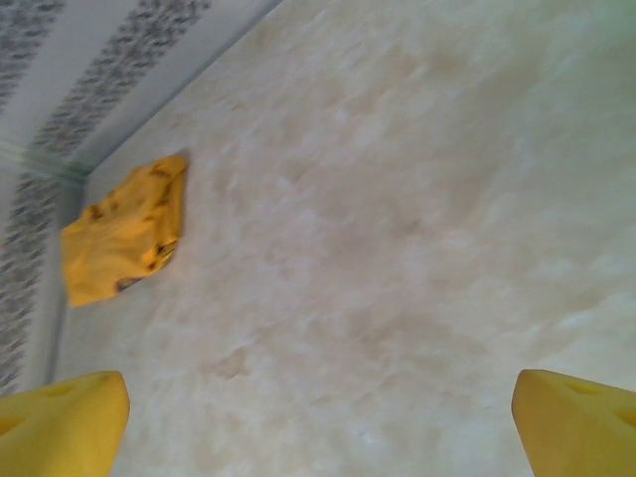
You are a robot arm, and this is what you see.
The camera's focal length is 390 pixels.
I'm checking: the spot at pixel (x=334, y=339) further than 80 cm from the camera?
no
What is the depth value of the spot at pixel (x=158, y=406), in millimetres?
Roughly 447 mm from the viewpoint.
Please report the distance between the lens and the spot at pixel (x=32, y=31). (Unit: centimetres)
55.6 cm, roughly.
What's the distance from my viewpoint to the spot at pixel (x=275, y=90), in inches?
Its depth is about 17.5 in.
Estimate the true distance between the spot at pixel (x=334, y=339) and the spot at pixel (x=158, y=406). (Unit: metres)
Around 0.267 m, point to point.
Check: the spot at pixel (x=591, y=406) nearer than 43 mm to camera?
no
